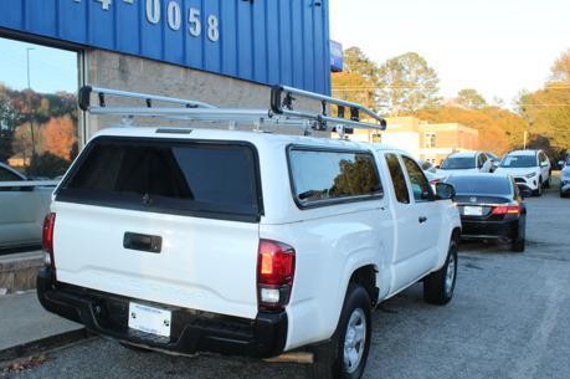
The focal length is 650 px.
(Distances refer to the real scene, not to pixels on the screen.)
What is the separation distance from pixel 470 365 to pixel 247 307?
2.51 meters

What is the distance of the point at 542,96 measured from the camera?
77.1 metres

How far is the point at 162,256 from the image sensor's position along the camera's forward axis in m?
4.00

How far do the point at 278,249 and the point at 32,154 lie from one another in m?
5.35

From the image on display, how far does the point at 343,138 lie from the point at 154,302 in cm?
232

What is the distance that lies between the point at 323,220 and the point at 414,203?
7.39ft

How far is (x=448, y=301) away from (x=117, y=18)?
226 inches

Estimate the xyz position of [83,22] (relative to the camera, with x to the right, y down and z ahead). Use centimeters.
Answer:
(-260, -215, 833)

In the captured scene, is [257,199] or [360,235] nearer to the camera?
[257,199]

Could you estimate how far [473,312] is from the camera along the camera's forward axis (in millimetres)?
7351

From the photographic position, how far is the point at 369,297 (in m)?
5.06

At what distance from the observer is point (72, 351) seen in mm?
5486

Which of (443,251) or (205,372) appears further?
(443,251)

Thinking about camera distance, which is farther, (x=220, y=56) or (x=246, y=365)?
(x=220, y=56)

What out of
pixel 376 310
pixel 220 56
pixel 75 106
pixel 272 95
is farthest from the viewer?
pixel 220 56

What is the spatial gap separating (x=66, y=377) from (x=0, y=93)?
13.8ft

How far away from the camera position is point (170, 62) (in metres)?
9.89

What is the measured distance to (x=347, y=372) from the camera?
465 centimetres

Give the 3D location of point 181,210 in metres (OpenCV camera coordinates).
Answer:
(-0.64, 0.13, 4.01)

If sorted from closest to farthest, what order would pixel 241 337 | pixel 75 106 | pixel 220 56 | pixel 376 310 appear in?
pixel 241 337
pixel 376 310
pixel 75 106
pixel 220 56

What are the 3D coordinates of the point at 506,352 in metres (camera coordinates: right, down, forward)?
(1.97, 1.45, 5.83)

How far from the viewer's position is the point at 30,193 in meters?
8.02

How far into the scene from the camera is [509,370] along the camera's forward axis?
17.4 ft
